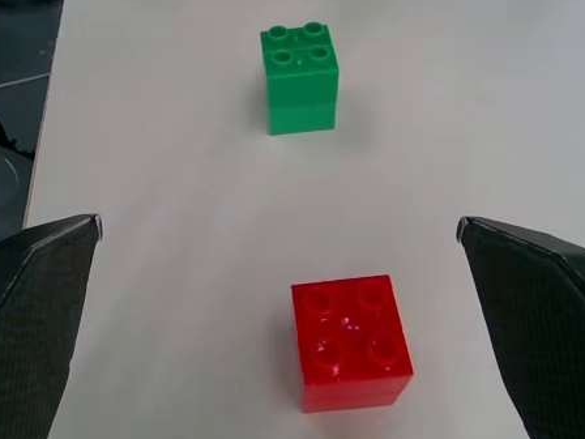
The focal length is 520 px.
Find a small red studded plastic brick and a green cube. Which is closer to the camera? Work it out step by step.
Small red studded plastic brick: pixel (355, 366), depth ≈ 13.7 cm
Green cube: pixel (300, 60), depth ≈ 20.8 cm
Compare the depths: 13.7 < 20.8
Closer to the camera: small red studded plastic brick
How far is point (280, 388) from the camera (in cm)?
17.0
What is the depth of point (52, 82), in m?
0.290
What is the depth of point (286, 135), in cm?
23.7
